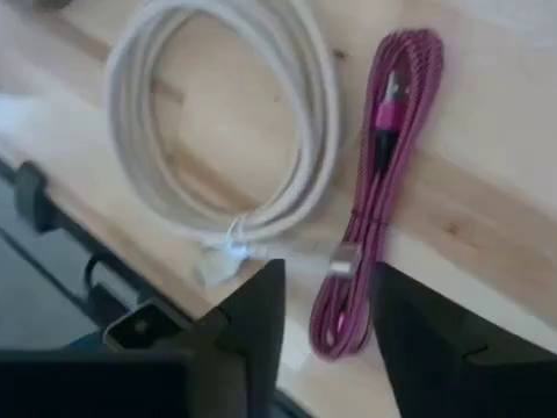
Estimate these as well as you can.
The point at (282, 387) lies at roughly 26.0 centimetres from the camera.
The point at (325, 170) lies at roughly 17.3 centimetres from the camera.
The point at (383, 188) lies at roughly 16.1 centimetres from the camera.
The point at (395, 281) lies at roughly 8.8 centimetres from the camera.
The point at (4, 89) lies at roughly 31.0 centimetres from the camera.
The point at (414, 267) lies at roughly 18.1 centimetres from the camera.
